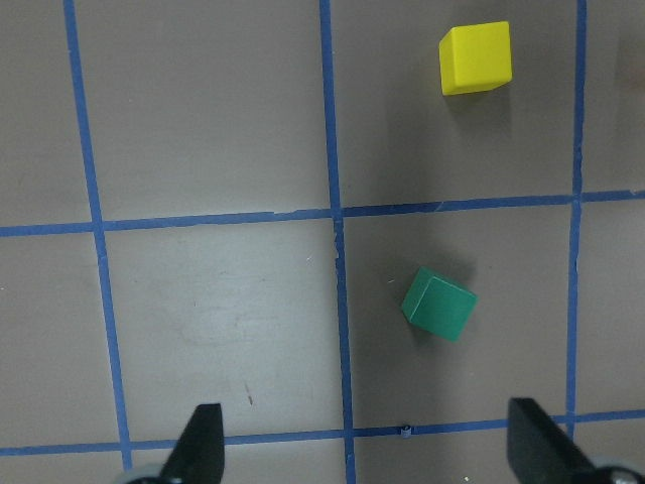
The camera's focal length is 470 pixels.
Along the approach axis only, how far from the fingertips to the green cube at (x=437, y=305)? Approx. 271 mm.
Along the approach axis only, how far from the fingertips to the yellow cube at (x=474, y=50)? Approx. 264 mm.
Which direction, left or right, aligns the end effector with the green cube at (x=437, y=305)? Confirmed: right.
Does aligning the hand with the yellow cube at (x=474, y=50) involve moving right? yes
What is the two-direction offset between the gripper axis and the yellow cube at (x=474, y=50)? Shift 116 mm to the right and 198 mm up.
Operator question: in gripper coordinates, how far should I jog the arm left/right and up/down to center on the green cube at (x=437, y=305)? To center the green cube at (x=437, y=305) on the tool axis, the gripper moves 92 mm to the right and 28 mm down.
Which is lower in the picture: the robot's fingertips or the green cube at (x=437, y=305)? The robot's fingertips are lower in the picture.
